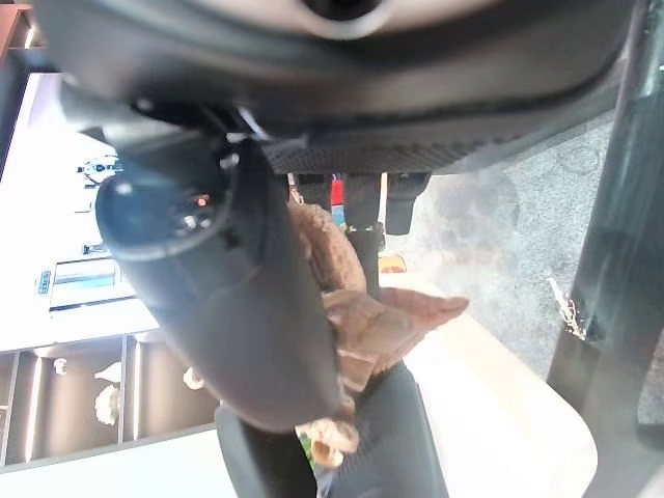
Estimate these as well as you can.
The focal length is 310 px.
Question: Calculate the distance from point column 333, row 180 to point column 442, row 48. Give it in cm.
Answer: 7.0 cm

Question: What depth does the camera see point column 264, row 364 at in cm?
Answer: 7.5 cm

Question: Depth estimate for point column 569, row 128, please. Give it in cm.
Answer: 58.1 cm

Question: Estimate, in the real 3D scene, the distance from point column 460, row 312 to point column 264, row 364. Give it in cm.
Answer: 9.6 cm

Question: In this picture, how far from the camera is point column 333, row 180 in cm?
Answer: 11.2 cm

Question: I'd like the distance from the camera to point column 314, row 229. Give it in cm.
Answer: 11.4 cm

